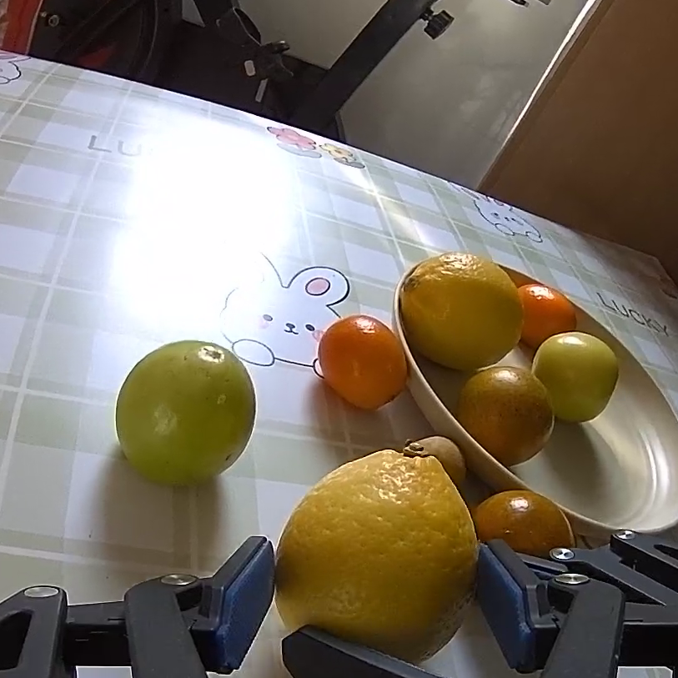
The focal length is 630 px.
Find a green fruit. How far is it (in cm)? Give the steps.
Pixel: (186, 413)
Edge pixels: (185, 340), (185, 485)
Size in the image = 485 - 340 = 145 px
True size ≈ 4.4 cm
Depth = focal length · true size / size in the image = 630 · 4.4 / 145 = 19.1 cm
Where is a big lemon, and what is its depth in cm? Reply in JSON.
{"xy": [378, 550], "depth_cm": 13.3}
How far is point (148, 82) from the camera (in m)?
1.01
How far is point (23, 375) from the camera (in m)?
0.20
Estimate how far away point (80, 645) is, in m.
0.09
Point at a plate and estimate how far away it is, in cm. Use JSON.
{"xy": [620, 459], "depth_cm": 32.5}
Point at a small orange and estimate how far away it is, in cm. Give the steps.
Pixel: (363, 363)
Edge pixels: (338, 320), (386, 404)
Size in the image = √((386 - 338)² + (404 - 320)²) = 97 px
True size ≈ 4.0 cm
Depth = focal length · true size / size in the image = 630 · 4.0 / 97 = 26.0 cm
